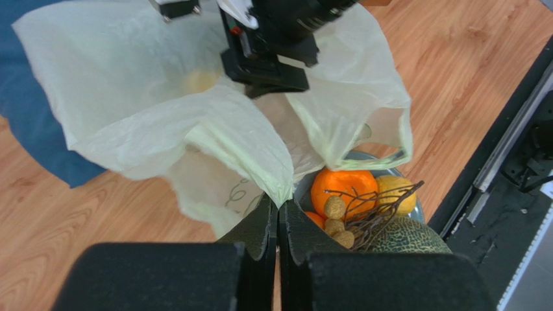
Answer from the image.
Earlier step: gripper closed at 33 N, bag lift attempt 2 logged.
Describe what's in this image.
A gripper holds part of a thin whitish bag above a wood-grain surface, with a bowl of fruit and twigs, a blue cloth and another black robotic device nearby.
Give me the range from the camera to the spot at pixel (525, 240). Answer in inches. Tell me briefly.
Approximately 17 inches.
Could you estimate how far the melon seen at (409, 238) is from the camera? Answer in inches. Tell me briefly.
Maybe 12 inches.
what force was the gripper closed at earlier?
33 N
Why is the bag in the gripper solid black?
It isn't black, it's whitish and translucent.
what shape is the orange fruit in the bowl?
It's round, roughly a sphere.
